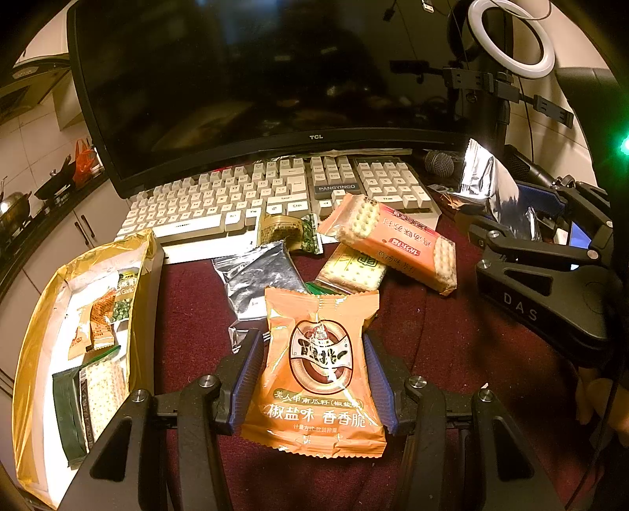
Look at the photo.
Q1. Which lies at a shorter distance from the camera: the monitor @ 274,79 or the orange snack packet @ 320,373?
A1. orange snack packet

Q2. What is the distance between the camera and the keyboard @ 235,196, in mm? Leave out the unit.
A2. 281

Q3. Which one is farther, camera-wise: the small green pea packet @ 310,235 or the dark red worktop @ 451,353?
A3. small green pea packet

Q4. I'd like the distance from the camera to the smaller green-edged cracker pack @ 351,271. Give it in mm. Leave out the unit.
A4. 187

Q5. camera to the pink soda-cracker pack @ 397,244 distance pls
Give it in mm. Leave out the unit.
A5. 178

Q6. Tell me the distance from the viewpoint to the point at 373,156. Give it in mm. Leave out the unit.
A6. 333

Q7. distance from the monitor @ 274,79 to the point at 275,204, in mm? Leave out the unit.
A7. 183

